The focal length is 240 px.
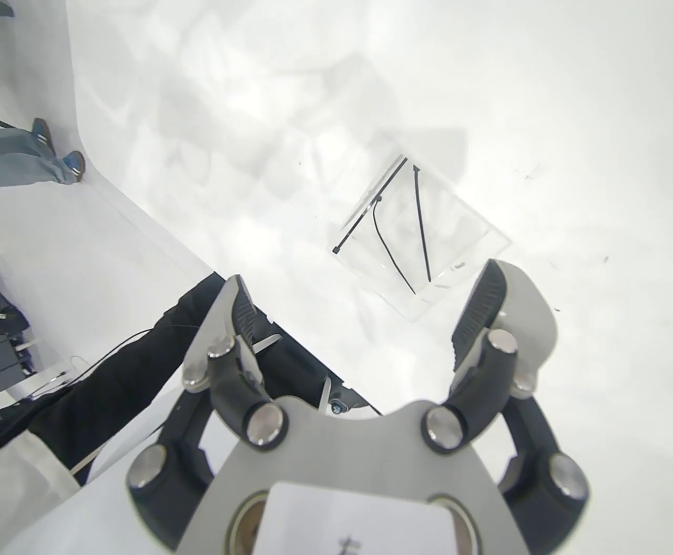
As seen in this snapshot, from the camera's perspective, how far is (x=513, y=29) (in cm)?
13.7

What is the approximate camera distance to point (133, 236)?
155.6 centimetres

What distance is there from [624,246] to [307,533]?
0.729 ft

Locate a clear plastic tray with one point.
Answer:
(472, 222)

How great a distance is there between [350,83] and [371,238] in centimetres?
12.1

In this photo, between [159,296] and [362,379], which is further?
[159,296]

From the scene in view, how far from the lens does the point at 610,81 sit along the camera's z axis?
13.0 centimetres

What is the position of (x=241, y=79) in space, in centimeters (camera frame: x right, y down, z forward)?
(-10.1, -15.8, 20.6)

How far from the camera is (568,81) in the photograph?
0.448 ft

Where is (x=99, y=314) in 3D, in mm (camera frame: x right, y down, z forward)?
(-2320, 496, 2106)

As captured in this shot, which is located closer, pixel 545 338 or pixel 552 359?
pixel 545 338

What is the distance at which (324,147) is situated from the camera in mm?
200

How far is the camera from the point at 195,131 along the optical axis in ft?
0.797

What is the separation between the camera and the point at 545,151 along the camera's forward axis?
0.151 meters

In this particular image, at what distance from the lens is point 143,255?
158.7 centimetres

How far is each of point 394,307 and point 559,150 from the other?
0.555ft

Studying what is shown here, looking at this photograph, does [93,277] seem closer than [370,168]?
No

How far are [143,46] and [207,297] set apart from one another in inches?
32.08
